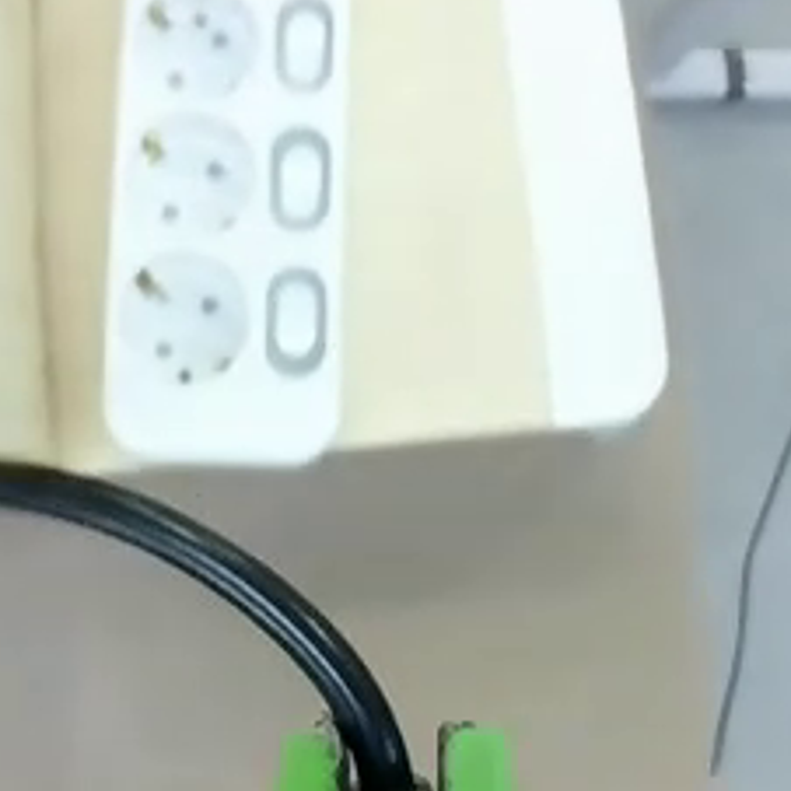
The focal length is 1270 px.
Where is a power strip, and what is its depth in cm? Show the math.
Position in the image: (229, 232)
Endpoints: (117, 170), (344, 176)
Size in the image = sqrt((344 - 117)**2 + (176 - 170)**2) = 227 px
Physical size ~ 6.8 cm
Distance from the camera = focal length * physical size / size in the image = 1270 * 6.8 / 227 = 38.0 cm
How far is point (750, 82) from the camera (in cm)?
139.9
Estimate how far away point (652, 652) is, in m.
0.464
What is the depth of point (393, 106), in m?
0.411
